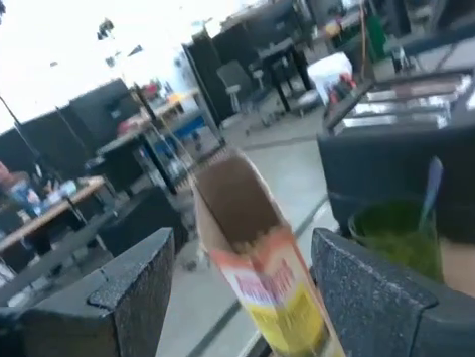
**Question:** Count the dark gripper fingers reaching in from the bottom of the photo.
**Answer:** Two

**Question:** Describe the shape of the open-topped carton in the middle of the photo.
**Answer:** Tall and box-shaped

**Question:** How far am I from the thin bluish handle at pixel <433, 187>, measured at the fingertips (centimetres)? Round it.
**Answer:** 33 cm

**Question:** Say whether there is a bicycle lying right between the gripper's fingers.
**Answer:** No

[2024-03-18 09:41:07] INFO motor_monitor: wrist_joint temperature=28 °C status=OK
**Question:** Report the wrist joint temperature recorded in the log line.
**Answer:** The wrist joint temperature was 28 °C.

